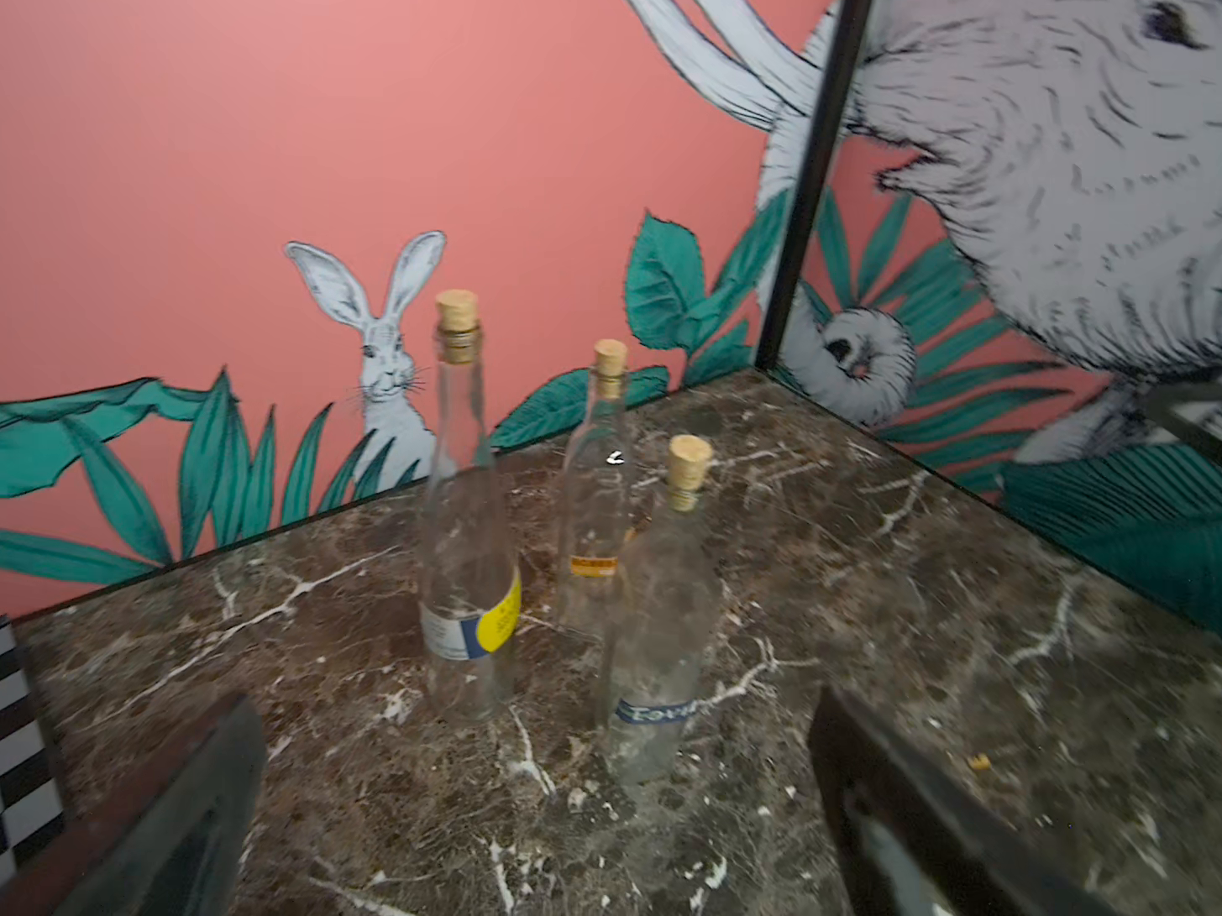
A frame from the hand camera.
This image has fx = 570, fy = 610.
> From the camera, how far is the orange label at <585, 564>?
473 millimetres
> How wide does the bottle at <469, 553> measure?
54 millimetres
